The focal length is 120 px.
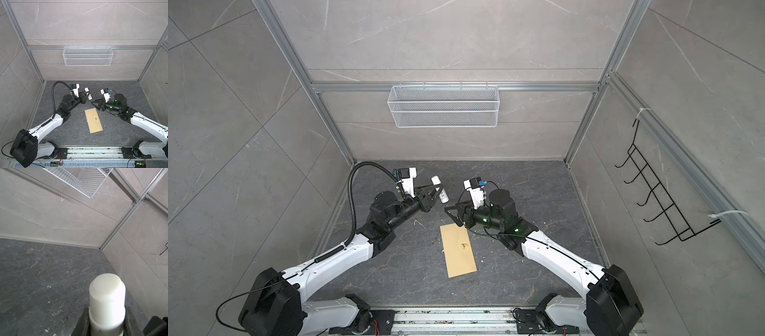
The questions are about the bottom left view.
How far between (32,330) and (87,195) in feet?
1.299

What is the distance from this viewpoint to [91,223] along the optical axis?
68.3 centimetres

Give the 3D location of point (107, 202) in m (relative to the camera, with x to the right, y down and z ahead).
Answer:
(0.132, -0.256, 0.622)

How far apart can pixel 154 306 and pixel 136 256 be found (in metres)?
0.296

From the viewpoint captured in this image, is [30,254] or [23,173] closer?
[23,173]

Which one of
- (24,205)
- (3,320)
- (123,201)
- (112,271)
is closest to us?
(3,320)

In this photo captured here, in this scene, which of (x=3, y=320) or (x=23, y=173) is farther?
(x=23, y=173)

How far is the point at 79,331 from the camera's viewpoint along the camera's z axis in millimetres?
67

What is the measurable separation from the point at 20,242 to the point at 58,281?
20.7 centimetres

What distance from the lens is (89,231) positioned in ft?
2.380

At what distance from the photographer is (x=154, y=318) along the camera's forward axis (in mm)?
162

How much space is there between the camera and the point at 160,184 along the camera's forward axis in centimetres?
61.7

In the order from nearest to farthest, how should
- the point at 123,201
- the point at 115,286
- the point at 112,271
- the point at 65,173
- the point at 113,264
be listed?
the point at 115,286 → the point at 65,173 → the point at 123,201 → the point at 112,271 → the point at 113,264

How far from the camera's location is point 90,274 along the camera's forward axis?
60.0 centimetres

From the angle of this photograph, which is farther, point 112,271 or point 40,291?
point 112,271

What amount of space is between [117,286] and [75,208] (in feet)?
1.776

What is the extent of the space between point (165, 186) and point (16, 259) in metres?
0.818

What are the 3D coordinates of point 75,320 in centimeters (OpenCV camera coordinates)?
(-2.3, 21.0, 39.8)

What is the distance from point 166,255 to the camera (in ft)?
1.919

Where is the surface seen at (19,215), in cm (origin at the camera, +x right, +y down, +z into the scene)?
(-22.9, -12.7, 48.0)

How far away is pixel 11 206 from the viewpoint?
1.470ft

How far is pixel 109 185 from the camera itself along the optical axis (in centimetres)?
55.1

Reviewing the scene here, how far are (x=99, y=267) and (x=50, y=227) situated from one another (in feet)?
1.079
